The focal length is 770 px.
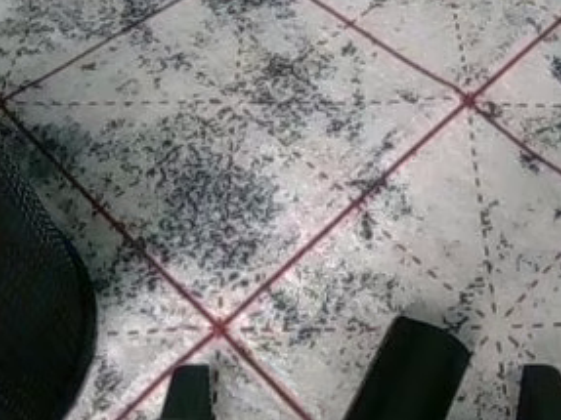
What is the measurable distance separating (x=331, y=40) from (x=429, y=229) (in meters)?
0.073

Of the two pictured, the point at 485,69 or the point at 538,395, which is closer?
the point at 538,395

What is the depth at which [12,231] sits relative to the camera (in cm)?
14.9

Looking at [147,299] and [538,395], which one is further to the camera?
[147,299]

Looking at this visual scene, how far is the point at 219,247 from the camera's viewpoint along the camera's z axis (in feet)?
0.680

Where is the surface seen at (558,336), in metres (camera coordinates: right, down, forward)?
(0.069, 0.032, 0.191)

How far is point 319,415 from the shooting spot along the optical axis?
0.185 meters

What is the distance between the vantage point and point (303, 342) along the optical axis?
0.194 m

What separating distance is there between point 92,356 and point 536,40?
0.535 ft

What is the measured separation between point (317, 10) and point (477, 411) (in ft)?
0.445

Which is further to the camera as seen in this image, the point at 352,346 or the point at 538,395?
the point at 352,346

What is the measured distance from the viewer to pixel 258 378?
19.0cm

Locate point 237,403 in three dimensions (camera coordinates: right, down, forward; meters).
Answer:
(-0.010, 0.045, 0.187)

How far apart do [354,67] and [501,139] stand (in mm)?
50

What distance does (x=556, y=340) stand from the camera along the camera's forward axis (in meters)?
0.190

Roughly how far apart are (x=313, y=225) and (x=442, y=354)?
0.052 meters

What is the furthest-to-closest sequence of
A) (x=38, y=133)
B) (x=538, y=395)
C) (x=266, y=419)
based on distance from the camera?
1. (x=38, y=133)
2. (x=266, y=419)
3. (x=538, y=395)

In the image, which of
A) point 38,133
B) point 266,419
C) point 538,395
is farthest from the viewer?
point 38,133

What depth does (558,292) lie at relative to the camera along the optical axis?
19.6 cm

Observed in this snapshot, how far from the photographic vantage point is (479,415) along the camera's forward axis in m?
0.183

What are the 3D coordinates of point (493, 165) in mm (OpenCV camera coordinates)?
(61, -13, 216)

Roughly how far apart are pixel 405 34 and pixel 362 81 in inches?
0.96

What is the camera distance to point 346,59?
238 millimetres
